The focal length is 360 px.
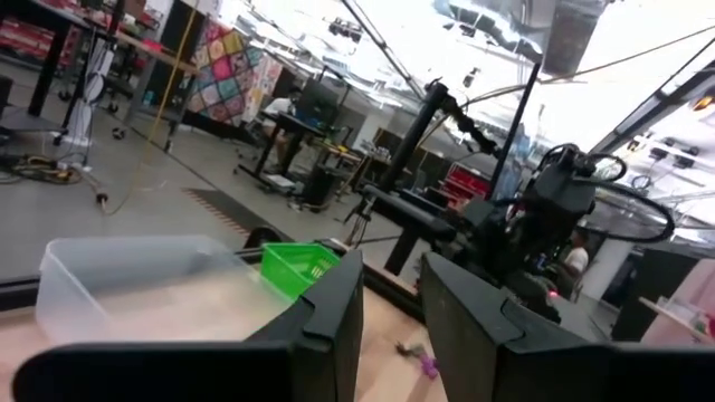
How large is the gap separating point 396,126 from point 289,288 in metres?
4.783

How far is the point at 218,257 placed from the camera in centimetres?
45.3

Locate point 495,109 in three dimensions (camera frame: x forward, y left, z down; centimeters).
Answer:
(417.3, -155.8, -109.0)

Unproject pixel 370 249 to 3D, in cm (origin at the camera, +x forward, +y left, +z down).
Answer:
(387.8, -10.3, 48.5)

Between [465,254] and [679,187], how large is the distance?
15.032ft

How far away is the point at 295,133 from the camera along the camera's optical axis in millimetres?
4427

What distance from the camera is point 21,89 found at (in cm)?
325.7

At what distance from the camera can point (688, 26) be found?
2.764 m

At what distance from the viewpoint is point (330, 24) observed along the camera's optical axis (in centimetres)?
509.9

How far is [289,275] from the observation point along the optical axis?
20.52 inches

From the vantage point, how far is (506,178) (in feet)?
3.403

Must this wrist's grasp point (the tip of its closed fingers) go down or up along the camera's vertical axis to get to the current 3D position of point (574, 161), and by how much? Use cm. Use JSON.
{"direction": "up", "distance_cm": 6.7}

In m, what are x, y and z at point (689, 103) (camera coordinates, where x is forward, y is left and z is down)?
(2.967, -2.725, -0.836)

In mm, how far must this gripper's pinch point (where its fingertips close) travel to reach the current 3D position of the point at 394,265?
2778

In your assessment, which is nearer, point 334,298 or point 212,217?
point 334,298

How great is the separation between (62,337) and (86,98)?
11.044 feet

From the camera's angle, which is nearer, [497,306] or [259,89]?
[497,306]

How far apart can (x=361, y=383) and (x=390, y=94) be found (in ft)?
16.027

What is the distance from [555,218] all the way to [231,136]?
625.6cm

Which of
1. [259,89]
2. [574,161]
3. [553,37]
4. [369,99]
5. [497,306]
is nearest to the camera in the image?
[497,306]

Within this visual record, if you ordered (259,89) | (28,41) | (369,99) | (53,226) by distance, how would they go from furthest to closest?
1. (259,89)
2. (369,99)
3. (28,41)
4. (53,226)

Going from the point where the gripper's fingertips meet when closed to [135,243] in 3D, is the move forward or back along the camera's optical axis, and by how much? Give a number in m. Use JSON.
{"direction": "forward", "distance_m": 0.267}

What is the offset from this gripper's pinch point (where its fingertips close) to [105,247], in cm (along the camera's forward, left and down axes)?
(24.1, 26.0, 2.3)

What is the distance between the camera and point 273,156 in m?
5.140

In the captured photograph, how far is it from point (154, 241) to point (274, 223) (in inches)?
123.35

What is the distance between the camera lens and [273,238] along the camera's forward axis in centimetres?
67.5
